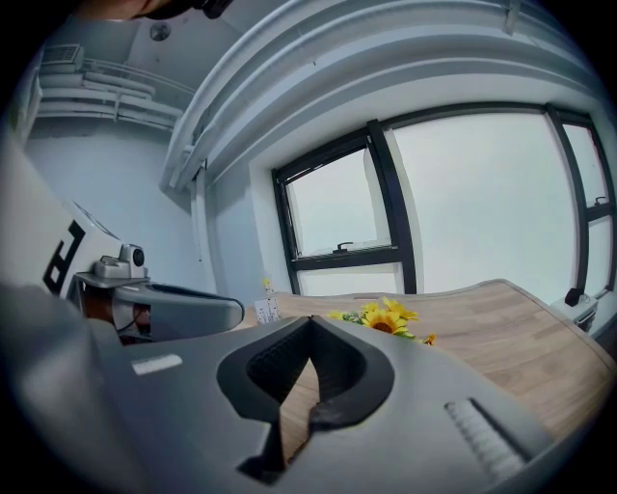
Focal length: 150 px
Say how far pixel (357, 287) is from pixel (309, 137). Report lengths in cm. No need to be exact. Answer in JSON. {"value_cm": 114}
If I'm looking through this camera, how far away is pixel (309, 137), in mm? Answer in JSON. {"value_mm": 904}
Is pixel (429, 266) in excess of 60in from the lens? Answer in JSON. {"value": false}
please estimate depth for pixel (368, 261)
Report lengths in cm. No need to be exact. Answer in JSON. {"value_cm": 93}
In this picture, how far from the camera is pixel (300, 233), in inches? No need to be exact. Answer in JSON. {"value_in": 50}
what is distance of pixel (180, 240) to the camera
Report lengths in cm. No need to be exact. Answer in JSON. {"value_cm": 126}
